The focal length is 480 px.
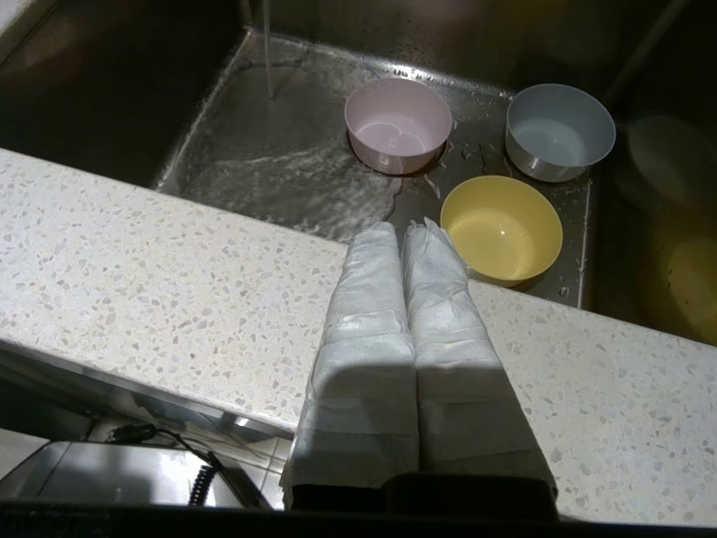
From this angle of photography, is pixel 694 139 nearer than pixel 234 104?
Yes

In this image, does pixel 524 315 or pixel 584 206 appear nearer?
pixel 524 315

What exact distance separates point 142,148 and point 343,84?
229 mm

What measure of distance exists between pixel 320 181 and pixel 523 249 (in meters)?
0.207

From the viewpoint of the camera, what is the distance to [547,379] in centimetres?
21.6

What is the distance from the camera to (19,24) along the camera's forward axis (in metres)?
0.316

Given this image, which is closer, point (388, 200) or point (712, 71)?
point (712, 71)

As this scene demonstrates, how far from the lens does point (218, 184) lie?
483mm

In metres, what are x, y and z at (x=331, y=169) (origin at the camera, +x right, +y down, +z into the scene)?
(-0.028, -0.103, 0.498)

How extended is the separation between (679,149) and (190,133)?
45.2 centimetres

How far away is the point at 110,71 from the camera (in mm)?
400

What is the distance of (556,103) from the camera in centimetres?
50.6

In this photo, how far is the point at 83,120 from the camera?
0.386m

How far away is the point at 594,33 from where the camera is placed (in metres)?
0.468

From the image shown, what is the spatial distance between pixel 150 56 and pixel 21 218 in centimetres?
26.7

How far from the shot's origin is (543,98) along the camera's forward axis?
0.505m

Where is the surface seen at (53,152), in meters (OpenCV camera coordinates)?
(-0.235, -0.090, 0.365)
